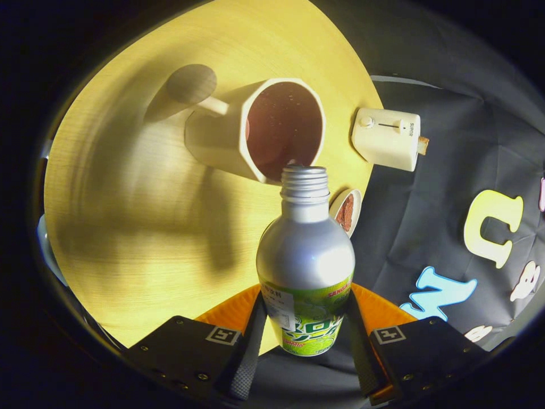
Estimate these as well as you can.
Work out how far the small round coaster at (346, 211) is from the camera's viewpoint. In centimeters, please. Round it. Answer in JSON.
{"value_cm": 48}
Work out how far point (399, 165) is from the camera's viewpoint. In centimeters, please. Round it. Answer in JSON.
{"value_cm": 41}
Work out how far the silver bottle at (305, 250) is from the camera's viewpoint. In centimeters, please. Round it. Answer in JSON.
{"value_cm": 9}
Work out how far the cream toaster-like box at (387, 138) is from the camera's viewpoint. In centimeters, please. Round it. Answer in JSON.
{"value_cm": 33}
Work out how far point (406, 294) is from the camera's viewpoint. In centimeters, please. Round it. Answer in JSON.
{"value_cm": 50}
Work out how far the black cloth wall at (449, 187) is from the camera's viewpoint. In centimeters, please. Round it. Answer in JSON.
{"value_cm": 46}
